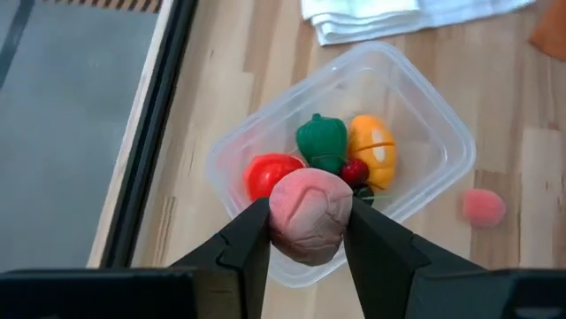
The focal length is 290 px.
**Question:** Does dragging the tupperware leftward take it away from the middle of the image?
1. no
2. yes
**Answer:** 1

**Question:** Using a depth slice that isolates whichever of the red cherry at pixel (355,174) and the pink ball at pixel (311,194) is nearer, would the slice contain the pink ball?
1. yes
2. no
**Answer:** 1

**Question:** Could the gripper sweep through the whole left half of the photo and hit the tupperware?
1. no
2. yes
**Answer:** 1

